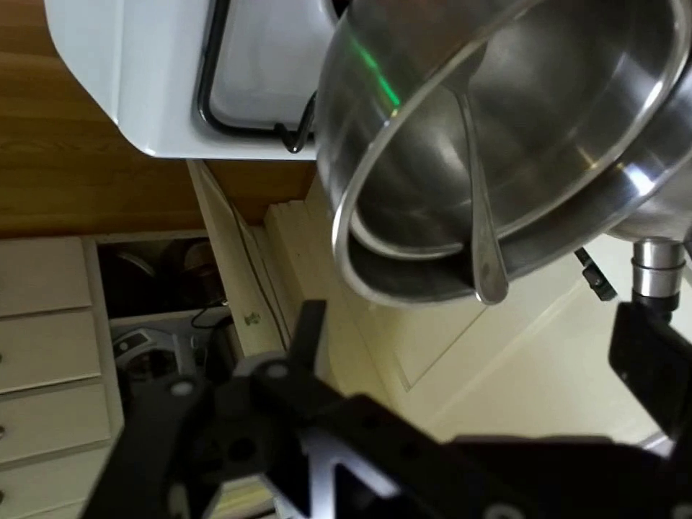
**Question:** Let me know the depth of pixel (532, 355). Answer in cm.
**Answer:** 101.8 cm.

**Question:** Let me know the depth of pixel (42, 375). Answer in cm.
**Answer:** 136.6 cm.

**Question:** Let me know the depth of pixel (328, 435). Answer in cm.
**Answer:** 8.9 cm.

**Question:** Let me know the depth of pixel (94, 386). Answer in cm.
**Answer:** 140.1 cm.

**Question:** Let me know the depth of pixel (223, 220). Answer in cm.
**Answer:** 150.8 cm.

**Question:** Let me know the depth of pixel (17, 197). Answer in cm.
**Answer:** 151.2 cm.

